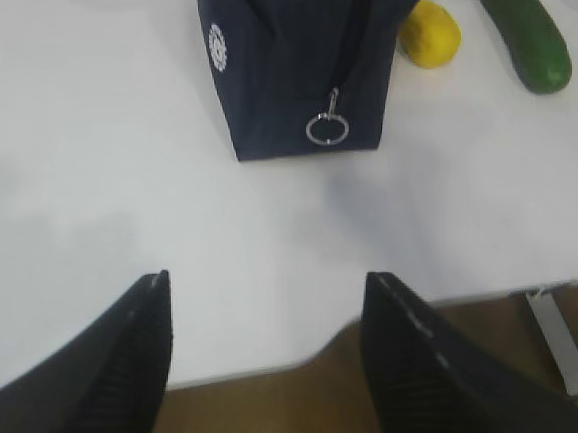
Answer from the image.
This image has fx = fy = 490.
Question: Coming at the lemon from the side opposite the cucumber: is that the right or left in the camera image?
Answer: Left.

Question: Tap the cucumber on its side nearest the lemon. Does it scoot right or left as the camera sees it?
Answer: Right.

